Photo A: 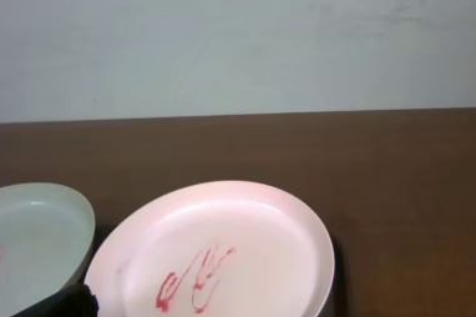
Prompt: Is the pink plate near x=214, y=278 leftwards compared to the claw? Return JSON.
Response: {"answer": true}

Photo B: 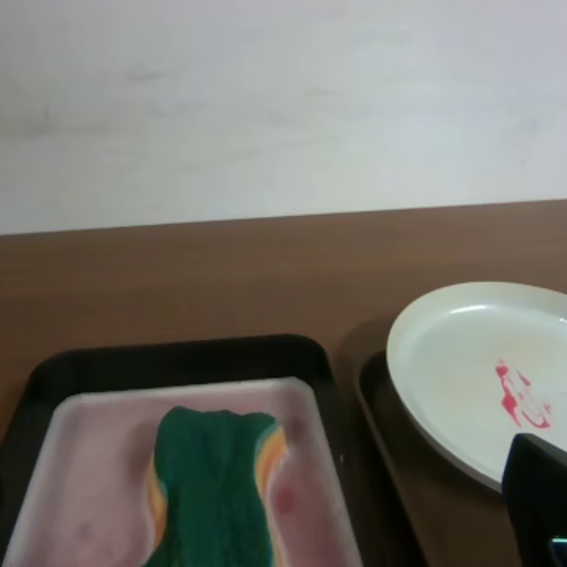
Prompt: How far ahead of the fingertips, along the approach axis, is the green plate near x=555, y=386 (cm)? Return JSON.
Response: {"answer_cm": 20.2}

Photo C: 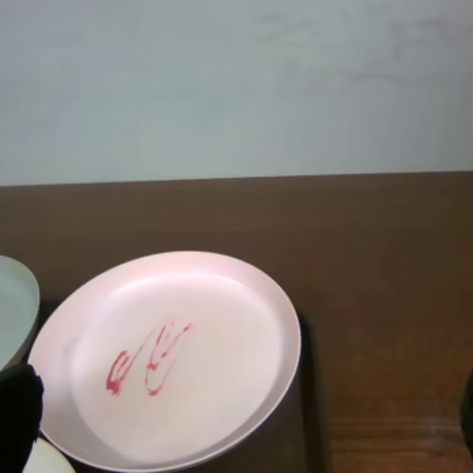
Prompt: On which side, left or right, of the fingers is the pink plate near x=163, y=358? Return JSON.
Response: {"answer": "left"}

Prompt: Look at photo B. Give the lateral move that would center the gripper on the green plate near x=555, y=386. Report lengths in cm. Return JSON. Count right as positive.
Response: {"right_cm": 19.7}

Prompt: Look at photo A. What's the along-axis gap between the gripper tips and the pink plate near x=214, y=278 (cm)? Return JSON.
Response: {"answer_cm": 17.8}

